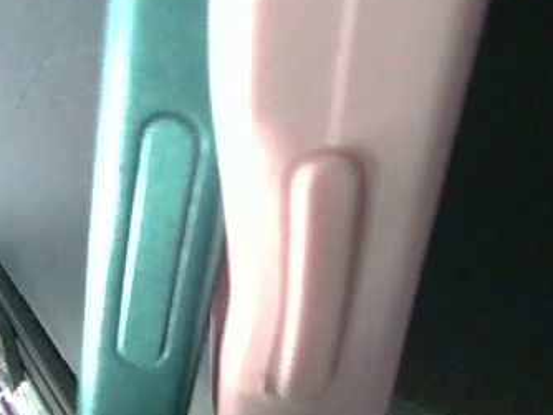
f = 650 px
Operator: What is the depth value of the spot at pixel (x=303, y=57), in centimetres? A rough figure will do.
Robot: 4 centimetres
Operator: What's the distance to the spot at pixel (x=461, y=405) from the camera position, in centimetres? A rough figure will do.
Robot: 10 centimetres
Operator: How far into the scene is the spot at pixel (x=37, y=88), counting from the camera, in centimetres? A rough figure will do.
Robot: 24 centimetres
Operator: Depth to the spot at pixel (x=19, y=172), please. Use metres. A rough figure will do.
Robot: 0.30 metres
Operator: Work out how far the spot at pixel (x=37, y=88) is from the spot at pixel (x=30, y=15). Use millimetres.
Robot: 29 millimetres
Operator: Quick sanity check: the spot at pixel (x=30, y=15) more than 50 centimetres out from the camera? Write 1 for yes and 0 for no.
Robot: 0
